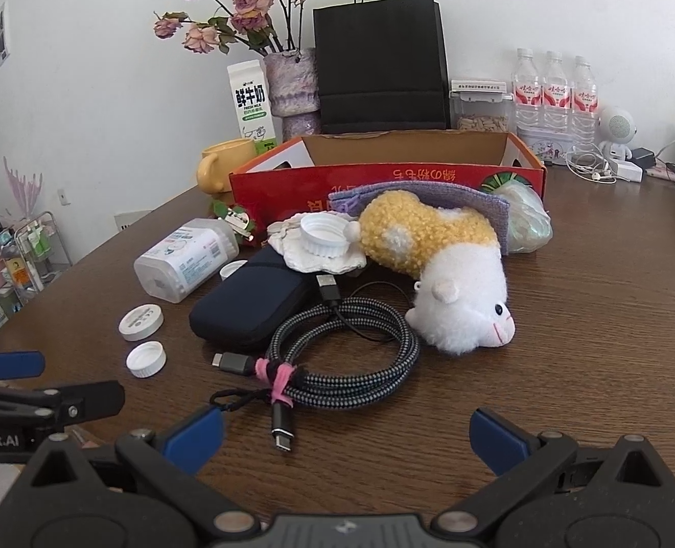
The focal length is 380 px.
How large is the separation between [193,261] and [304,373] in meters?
0.174

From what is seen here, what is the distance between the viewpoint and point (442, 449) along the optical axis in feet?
0.532

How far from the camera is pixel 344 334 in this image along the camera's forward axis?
0.248m

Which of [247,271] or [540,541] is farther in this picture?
[247,271]

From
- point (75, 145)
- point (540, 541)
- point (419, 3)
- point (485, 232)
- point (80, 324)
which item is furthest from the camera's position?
point (75, 145)

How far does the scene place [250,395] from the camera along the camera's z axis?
0.650ft

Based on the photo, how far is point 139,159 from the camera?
112.9cm

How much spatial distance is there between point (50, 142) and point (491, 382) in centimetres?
184.3

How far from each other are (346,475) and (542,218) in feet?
0.817

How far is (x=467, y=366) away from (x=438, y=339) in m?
0.025

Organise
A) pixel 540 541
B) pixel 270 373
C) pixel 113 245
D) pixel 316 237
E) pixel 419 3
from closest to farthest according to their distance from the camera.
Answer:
pixel 540 541, pixel 270 373, pixel 316 237, pixel 113 245, pixel 419 3

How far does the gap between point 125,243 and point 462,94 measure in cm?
60.4

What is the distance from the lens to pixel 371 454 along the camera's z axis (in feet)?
0.544

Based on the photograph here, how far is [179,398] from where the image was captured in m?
0.214

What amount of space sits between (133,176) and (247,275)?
3.822ft

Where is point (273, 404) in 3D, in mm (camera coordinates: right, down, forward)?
(-34, 67, 188)

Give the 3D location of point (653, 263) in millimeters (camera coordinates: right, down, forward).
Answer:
(310, -22, 280)

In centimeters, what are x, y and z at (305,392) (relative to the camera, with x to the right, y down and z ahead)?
(-1.7, 6.1, 19.0)

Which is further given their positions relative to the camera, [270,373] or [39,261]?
[39,261]

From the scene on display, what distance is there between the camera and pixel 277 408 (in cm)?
18.5

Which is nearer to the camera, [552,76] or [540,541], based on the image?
[540,541]

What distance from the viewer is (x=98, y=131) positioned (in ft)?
3.705

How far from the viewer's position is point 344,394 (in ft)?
0.617
